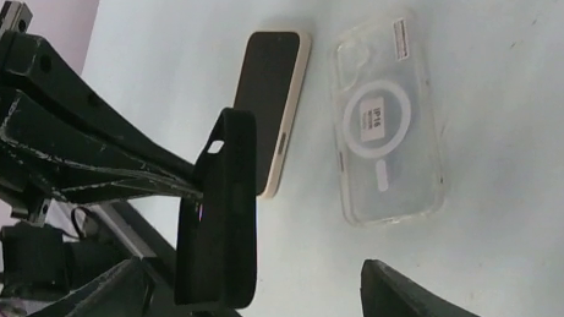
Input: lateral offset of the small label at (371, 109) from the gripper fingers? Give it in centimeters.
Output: 8.5 cm to the right
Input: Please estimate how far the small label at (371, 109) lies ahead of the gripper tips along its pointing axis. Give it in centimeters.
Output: about 19.6 cm
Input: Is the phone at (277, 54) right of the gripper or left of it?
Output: right
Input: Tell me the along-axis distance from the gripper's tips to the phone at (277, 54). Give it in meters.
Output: about 0.289 m
